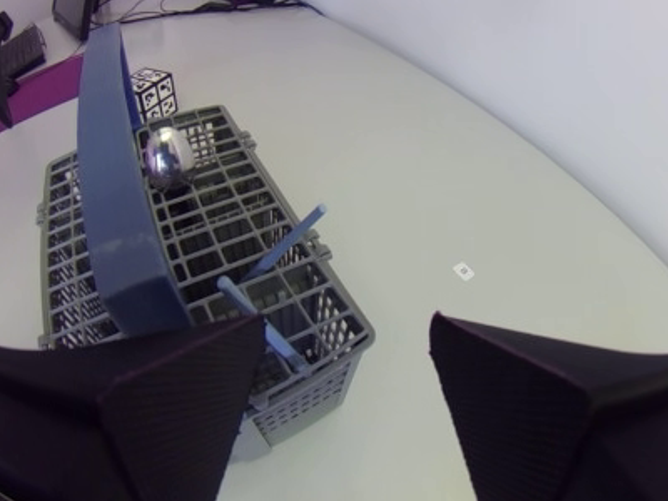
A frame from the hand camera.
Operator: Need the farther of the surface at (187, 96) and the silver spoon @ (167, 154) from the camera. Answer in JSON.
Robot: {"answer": "surface at (187, 96)"}
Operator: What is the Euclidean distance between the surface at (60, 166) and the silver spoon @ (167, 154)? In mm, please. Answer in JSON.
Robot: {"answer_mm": 108}
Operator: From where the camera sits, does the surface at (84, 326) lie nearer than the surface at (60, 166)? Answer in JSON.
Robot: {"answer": true}
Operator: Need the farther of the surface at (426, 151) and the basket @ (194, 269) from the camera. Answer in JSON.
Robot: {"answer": "surface at (426, 151)"}
